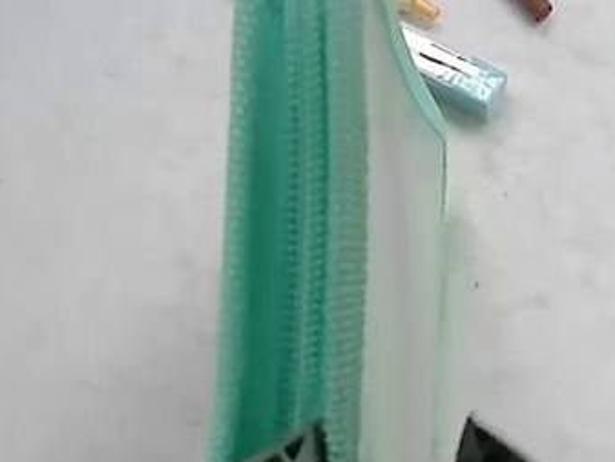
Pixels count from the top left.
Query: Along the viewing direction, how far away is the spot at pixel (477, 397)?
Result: 299 millimeters
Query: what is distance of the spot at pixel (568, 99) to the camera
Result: 315 millimeters
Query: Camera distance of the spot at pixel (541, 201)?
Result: 310 millimeters
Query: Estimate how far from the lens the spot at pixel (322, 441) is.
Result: 129 millimeters
